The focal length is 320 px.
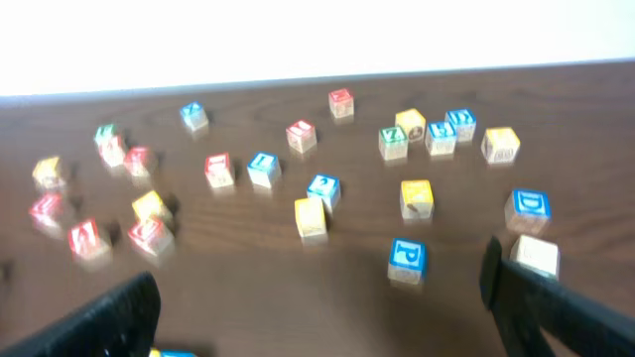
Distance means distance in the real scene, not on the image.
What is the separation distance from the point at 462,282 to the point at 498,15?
402mm

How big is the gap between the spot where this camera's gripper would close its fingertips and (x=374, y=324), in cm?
22.8

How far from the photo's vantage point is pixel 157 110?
1.910 ft

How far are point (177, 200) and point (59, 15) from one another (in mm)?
420

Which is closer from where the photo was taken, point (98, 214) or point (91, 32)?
point (98, 214)

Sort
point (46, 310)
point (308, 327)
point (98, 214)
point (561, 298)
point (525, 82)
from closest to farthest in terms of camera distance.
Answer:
point (561, 298), point (308, 327), point (46, 310), point (98, 214), point (525, 82)

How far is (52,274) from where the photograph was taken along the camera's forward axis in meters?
0.37

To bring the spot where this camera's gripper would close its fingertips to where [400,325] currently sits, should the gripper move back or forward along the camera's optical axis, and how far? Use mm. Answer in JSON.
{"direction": "forward", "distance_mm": 194}

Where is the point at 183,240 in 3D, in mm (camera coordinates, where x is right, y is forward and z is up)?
(-157, 383, -75)

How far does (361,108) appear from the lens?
508mm

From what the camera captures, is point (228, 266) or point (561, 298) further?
point (228, 266)

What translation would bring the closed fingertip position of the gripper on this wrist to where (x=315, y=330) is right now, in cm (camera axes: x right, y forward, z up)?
(0.1, 20.1, -10.7)

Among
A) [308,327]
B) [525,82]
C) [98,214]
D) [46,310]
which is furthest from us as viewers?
[525,82]

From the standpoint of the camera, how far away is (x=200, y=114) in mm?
514

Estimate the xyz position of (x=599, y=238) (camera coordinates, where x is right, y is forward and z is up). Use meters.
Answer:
(0.286, 0.320, -0.061)

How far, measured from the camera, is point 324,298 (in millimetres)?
314

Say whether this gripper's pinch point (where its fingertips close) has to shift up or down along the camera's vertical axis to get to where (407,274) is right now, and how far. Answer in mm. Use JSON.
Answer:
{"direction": "down", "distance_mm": 56}

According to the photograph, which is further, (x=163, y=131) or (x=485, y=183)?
(x=163, y=131)

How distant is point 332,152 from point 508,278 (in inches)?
14.68

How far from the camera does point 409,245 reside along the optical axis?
30.7 cm

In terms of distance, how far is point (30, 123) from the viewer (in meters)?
0.61

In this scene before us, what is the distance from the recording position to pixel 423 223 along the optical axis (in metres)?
0.36

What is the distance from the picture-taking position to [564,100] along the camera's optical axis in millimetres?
463

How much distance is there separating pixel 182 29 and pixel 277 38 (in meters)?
0.16

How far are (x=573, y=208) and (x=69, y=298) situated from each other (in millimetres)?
558

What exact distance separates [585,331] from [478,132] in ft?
1.40

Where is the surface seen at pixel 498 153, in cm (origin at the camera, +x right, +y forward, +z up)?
(22.1, 38.4, 2.9)
